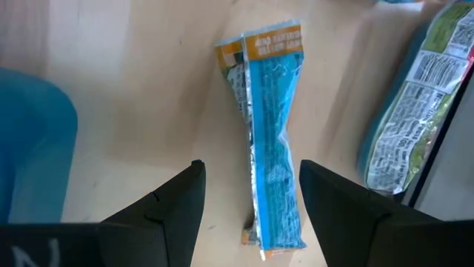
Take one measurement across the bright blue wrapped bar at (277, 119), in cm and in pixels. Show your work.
Actual size ≈ 11.7 cm
Opposite edges: (271, 26), (287, 249)
Apparent size = √((287 − 271)² + (249 − 26)²) = 224 px
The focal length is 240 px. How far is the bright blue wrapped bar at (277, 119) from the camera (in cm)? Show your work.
Distance from the camera = focal length × actual size / apparent size = 240 × 11.7 / 224 = 12.5 cm
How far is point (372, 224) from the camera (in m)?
0.060
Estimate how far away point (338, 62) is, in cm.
14.9
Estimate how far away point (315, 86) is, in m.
0.150
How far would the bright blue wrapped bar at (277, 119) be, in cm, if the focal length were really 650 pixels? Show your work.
Distance from the camera = focal length × actual size / apparent size = 650 × 11.7 / 224 = 34.0 cm
